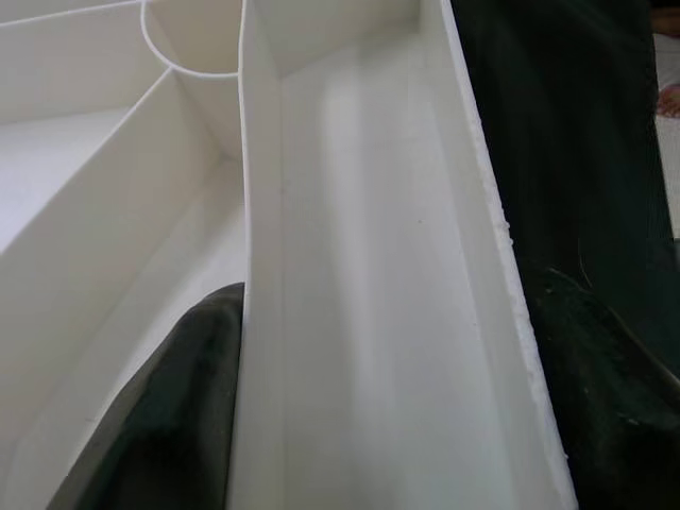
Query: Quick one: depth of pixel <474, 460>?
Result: Estimated at 3.5 in.
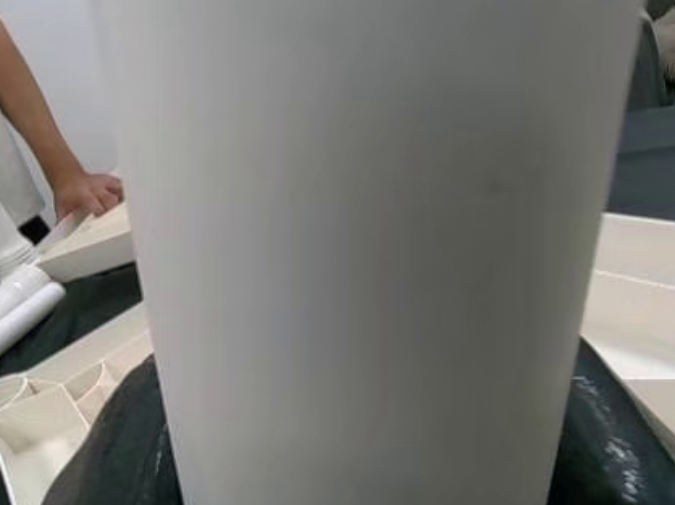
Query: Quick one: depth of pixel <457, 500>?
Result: Estimated at 2.2 in.
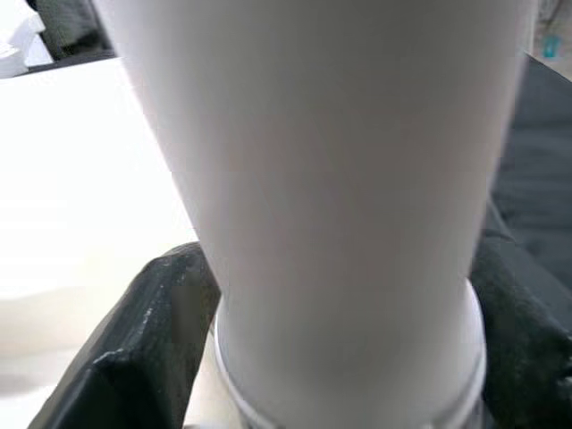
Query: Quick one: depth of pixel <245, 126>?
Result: Estimated at 1.8 in.
